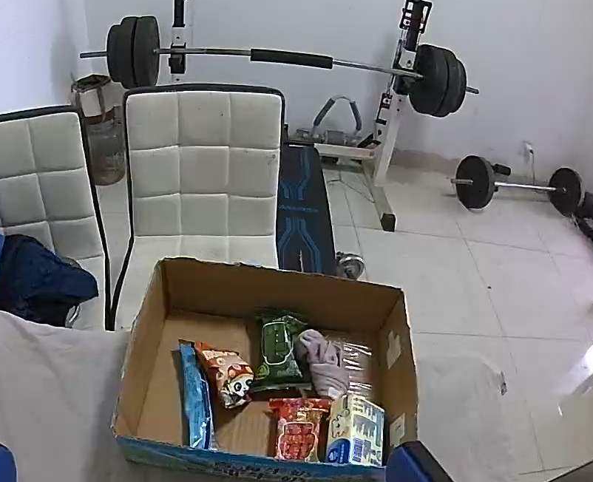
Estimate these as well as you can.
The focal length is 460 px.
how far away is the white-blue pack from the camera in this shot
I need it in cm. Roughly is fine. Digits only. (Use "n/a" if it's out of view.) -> 48
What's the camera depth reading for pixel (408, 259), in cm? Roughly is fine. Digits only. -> 191
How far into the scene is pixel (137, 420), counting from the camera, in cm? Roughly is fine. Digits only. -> 49
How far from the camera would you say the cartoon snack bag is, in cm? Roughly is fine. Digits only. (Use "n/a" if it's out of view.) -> 52
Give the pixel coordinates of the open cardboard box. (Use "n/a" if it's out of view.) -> (154, 341)
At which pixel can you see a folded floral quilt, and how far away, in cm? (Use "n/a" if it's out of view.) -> n/a
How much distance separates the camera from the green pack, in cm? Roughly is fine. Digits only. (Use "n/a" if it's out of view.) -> 56
